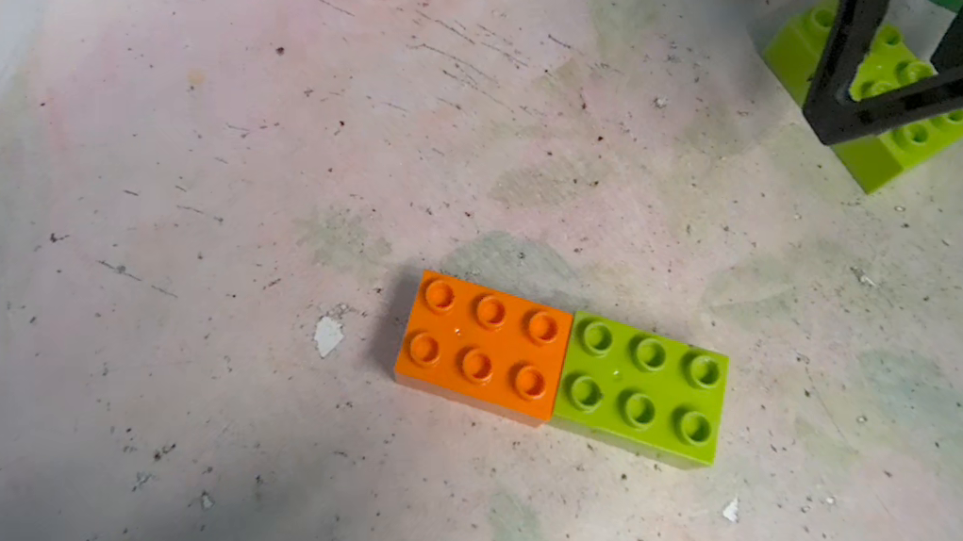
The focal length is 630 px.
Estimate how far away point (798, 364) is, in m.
0.206
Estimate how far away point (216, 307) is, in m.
0.209
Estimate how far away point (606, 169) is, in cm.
22.5
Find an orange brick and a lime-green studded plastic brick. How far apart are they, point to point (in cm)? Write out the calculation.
Orange brick: at (486, 341), depth ≈ 18.7 cm
Lime-green studded plastic brick: at (642, 388), depth ≈ 18.4 cm
Offset in the image plane ≈ 4.7 cm
Depth offset = 18.7 − 18.4 = 0.3 cm
Distance = √(offset in the image plane² + depth offset²) = √(4.7² + 0.3²) = 4.7 cm
